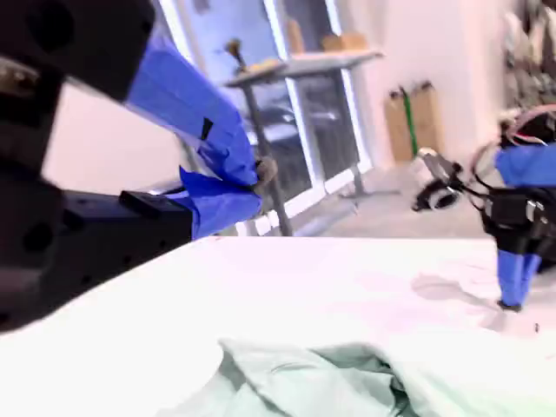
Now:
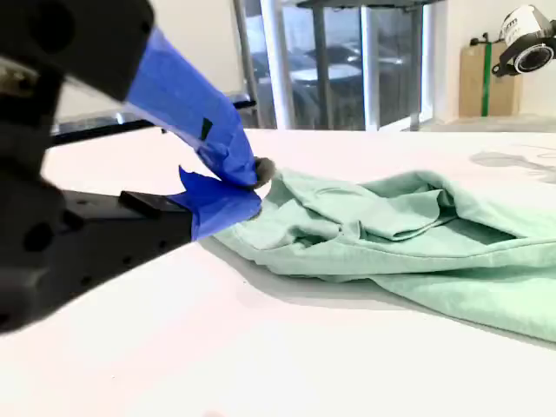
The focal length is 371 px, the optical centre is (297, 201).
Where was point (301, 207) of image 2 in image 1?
[255, 395]
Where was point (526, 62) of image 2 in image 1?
[439, 203]
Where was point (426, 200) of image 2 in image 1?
[379, 383]
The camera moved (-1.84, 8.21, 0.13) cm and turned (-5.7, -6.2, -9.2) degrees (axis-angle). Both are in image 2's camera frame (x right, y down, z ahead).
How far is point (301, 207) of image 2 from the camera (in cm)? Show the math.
Same point in image 1: (255, 395)
Lens distortion: too large to triangulate
Depth ~ 20.2 cm
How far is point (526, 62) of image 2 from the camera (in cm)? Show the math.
Same point in image 1: (439, 203)
Lens distortion: too large to triangulate
Depth ~ 21.8 cm
